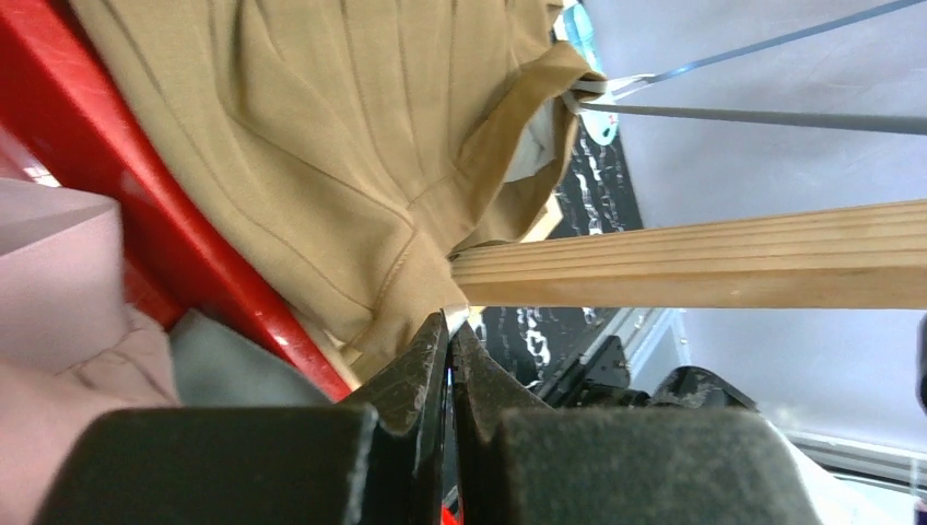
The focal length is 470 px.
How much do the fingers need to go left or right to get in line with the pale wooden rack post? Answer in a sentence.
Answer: The side-to-side move that centers the gripper on the pale wooden rack post is 5.3 inches to the right.
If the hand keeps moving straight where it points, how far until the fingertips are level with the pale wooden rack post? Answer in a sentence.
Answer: The forward offset of the pale wooden rack post from the gripper's fingertips along the approach axis is 0.9 inches.
